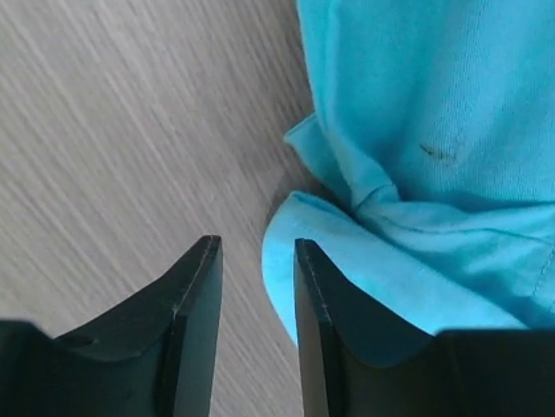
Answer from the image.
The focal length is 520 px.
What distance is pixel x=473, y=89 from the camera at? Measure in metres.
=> 0.131 metres
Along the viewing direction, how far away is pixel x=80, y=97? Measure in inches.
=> 6.0 inches
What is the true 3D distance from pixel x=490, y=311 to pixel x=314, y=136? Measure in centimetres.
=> 7.3 centimetres
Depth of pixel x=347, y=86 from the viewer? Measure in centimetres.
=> 14.0 centimetres
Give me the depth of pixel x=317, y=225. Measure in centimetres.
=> 15.7 centimetres
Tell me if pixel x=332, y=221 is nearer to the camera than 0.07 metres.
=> no
